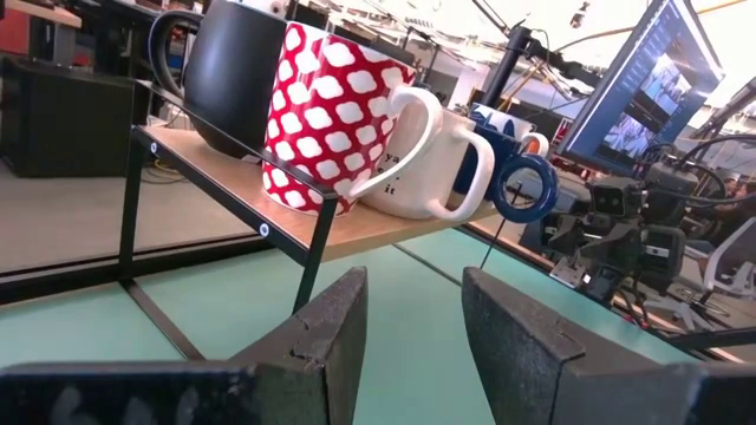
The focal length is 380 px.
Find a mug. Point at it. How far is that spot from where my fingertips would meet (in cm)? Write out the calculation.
Where the fingertips would meet: pixel (416, 283), depth ≈ 11.0 cm
Mug: pixel (343, 90), depth ≈ 20.9 cm
Forward = object depth - fingertip depth = 20.9 - 11.0 = 9.9 cm
Right of the fingertips ≈ -3.1 cm
Down from the fingertips ≈ -8.8 cm
Distance = √(forward² + right² + down²) = √(9.9² + (-3.1)² + (-8.8)²) = 13.6 cm
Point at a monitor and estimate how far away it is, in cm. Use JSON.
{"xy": [663, 77], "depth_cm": 104.0}
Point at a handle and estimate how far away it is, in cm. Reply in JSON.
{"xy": [405, 93], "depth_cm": 21.9}
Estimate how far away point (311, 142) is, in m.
0.220
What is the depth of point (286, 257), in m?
0.484
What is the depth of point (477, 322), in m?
0.091
